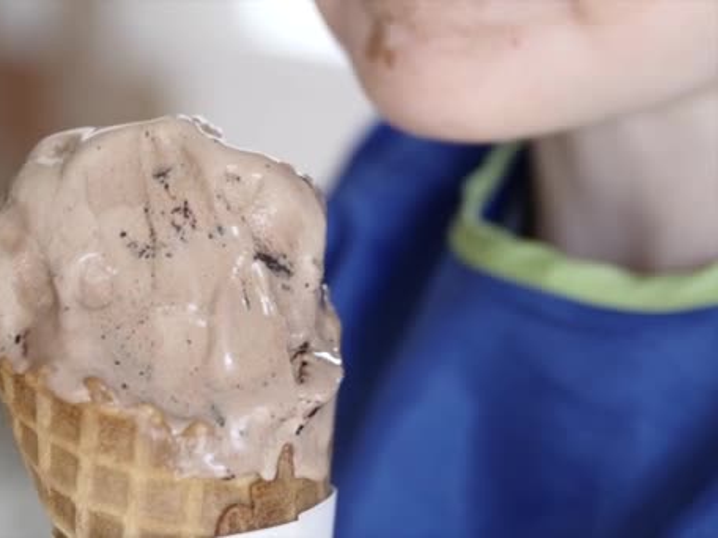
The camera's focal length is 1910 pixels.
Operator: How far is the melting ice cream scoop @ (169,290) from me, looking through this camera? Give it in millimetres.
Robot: 357 millimetres
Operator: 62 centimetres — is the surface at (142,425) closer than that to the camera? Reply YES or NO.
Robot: YES
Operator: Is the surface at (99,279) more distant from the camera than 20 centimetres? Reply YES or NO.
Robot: YES
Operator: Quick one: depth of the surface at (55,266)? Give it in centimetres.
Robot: 35.7 centimetres
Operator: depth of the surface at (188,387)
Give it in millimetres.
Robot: 355 millimetres
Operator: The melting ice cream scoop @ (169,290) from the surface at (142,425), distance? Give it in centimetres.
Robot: 2.6 centimetres
